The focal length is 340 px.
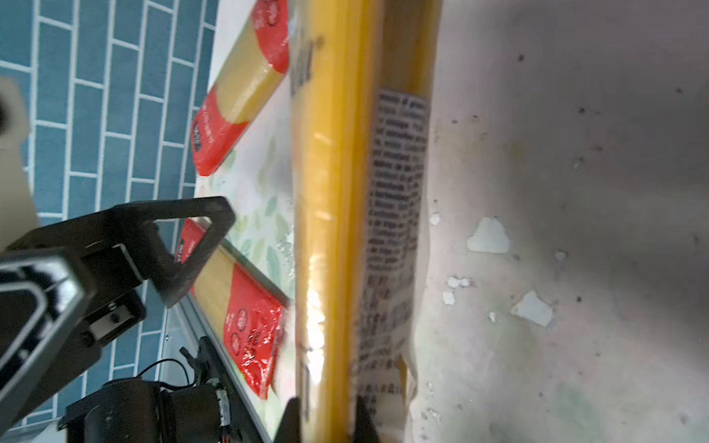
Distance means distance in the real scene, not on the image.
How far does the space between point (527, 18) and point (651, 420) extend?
160 mm

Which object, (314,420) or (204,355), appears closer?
(314,420)

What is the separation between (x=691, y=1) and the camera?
0.426 ft

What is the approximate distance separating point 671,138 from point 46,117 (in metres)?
0.635

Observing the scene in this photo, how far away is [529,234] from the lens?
6.52 inches

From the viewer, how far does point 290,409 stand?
0.086 m

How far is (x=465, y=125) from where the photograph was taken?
7.48 inches

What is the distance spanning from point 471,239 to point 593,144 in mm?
64

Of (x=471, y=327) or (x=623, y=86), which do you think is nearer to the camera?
(x=623, y=86)

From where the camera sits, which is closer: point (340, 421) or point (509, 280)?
point (340, 421)

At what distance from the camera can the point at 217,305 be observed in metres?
0.377

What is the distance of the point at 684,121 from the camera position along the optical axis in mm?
130

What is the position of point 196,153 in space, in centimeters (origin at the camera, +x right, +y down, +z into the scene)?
(-21.9, -8.7, 45.5)

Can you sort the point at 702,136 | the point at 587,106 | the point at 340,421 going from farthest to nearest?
the point at 587,106 → the point at 702,136 → the point at 340,421

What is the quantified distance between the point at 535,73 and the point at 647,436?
0.140 metres

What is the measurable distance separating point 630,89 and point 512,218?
0.062 meters

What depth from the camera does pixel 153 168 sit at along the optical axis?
0.551 meters

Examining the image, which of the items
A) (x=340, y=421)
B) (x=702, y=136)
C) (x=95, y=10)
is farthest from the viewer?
(x=95, y=10)

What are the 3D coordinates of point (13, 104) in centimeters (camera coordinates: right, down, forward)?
(-15.0, -4.8, 13.7)

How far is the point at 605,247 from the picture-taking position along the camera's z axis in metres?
0.145

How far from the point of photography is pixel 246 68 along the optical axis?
343 millimetres

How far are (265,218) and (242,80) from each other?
0.139 meters

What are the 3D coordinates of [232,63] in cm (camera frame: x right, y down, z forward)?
(-13.5, -16.2, 36.4)
